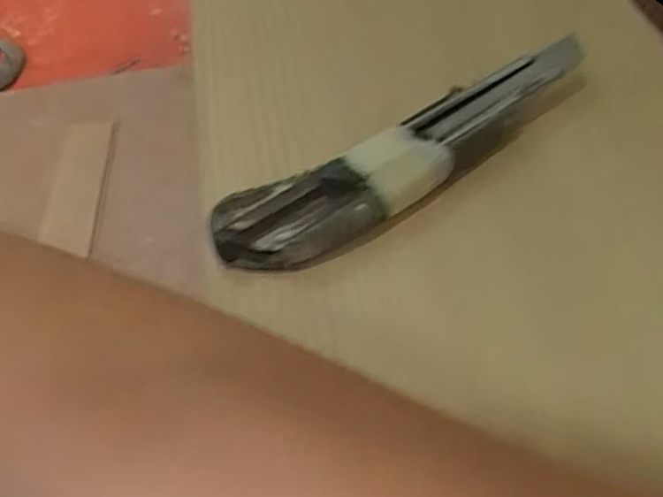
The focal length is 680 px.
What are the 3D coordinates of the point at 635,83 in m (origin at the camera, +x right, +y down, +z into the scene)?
(0.124, -0.067, 0.278)

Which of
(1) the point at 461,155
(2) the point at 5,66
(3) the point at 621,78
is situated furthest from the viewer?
(2) the point at 5,66

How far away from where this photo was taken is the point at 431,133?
25.3cm

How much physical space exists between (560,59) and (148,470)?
0.222 meters

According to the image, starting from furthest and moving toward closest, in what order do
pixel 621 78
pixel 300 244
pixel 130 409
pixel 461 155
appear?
1. pixel 621 78
2. pixel 461 155
3. pixel 300 244
4. pixel 130 409

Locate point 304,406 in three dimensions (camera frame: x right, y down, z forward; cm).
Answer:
(-0.6, 3.5, 14.9)

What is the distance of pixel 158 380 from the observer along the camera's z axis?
0.143 m

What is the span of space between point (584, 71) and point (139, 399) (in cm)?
22.1

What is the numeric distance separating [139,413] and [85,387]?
0.50 inches

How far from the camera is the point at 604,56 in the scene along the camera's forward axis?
0.274 metres

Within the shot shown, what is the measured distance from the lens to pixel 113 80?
2013mm

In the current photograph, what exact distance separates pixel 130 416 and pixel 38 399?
2.1 cm

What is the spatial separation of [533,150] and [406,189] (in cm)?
5.8

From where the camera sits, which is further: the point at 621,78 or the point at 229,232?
the point at 621,78

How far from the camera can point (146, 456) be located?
0.138 m

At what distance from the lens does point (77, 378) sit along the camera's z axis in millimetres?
142

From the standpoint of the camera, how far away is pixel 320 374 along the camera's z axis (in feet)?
0.519

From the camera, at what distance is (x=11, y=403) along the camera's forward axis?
0.473ft

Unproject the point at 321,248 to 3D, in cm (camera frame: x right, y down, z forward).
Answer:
(-0.3, 0.0, 22.9)

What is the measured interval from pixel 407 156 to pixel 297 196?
41 millimetres

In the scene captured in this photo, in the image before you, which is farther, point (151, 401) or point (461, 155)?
point (461, 155)

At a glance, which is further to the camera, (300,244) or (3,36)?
(3,36)

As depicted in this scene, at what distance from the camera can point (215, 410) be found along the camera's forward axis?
0.141m
